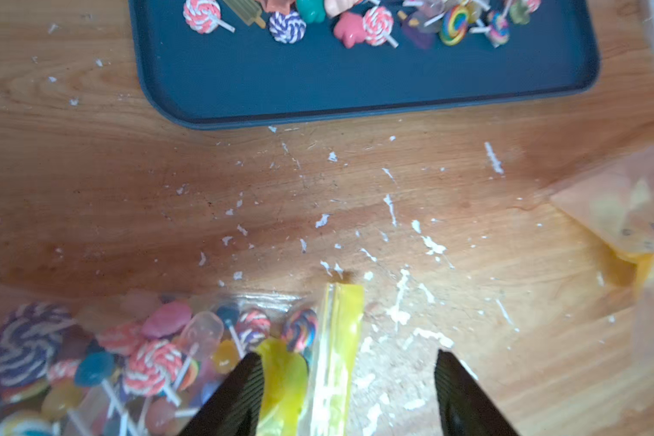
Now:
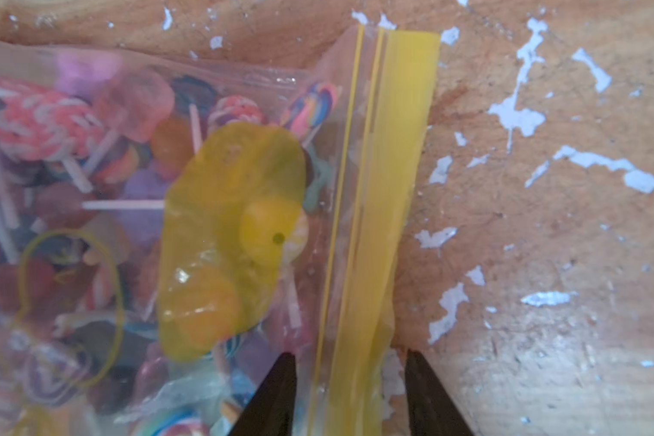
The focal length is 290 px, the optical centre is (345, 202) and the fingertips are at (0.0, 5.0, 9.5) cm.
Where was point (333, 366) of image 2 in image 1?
out of view
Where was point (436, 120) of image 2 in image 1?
[363, 319]
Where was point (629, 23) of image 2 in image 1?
[438, 272]
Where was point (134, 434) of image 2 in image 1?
out of view
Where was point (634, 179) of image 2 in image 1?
[444, 342]
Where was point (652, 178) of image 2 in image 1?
[450, 340]
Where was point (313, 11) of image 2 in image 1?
[300, 260]
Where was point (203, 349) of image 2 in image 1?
out of view
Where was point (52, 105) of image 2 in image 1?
[153, 351]
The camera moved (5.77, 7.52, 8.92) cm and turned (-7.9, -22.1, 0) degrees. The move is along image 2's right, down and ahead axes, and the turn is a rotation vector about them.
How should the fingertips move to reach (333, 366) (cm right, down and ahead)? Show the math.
Same point in image 1: out of view, so can't triangulate
Depth ≈ 9.9 cm
Right of the camera ≈ -0.4 cm
Down from the camera ≈ 5.2 cm
Offset = (right, down, depth) - fingertips = (-0.4, 5.2, 9.9) - (0.0, 5.0, 9.5) = (-0.4, 0.2, 0.4) cm
Is that point where the fingertips would close? yes
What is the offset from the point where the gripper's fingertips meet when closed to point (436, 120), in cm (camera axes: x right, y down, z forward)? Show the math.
Same point in image 1: (363, 319)
Lens distortion: small, but non-square pixels can throw off triangulation
Depth ≈ 10.2 cm
Right of the camera ≈ 3.2 cm
Down from the camera ≈ -2.7 cm
Offset = (right, down, depth) - fingertips = (3.2, -2.7, 10.2) - (0.0, 5.0, 9.5) = (3.2, -7.7, 0.7) cm
Is that point where the fingertips would close? no
